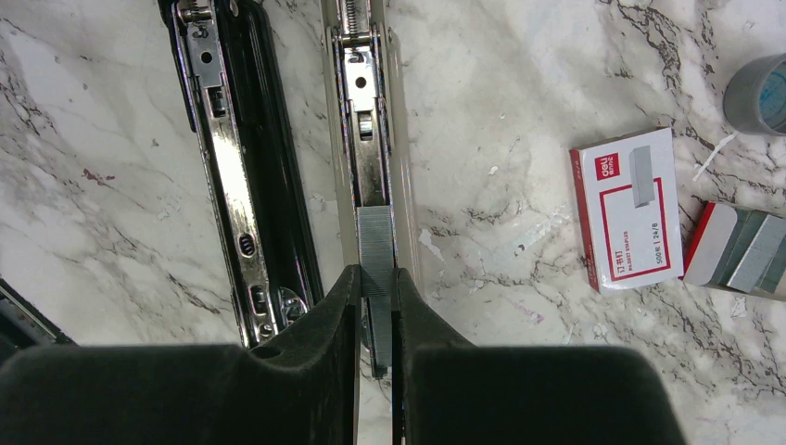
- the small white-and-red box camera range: 17.0 cm
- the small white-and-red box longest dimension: 6.8 cm
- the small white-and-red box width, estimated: 4.1 cm
